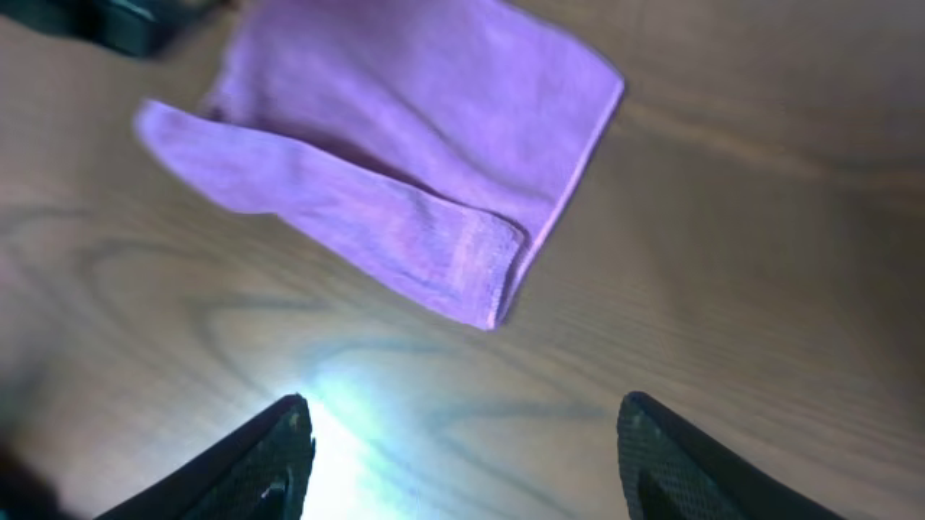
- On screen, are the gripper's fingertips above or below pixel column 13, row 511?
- above
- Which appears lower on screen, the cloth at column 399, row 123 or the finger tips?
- the finger tips
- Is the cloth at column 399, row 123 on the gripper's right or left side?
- left
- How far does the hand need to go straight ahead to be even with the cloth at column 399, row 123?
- 10.9 in
